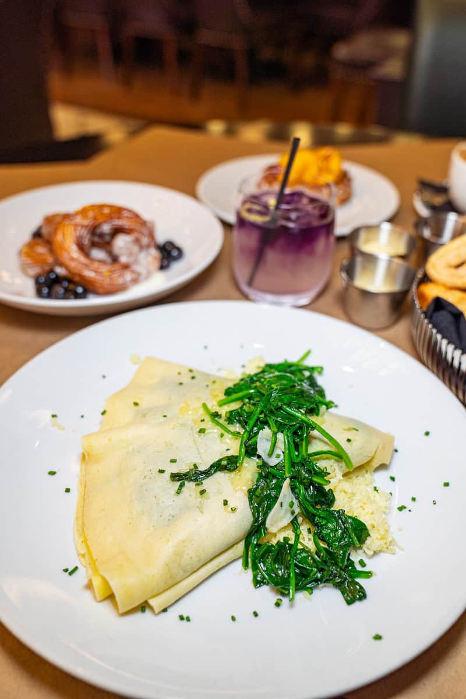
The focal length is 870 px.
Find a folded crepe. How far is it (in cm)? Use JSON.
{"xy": [158, 509], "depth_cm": 50.2}
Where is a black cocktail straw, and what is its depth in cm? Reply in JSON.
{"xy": [275, 210], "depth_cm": 65.3}
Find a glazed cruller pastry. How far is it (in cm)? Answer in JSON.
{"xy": [94, 251], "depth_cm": 70.8}
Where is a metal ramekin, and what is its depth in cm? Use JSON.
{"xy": [368, 292], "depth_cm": 64.1}
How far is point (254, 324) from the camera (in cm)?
63.1
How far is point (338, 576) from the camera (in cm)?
47.9
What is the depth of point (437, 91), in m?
1.067
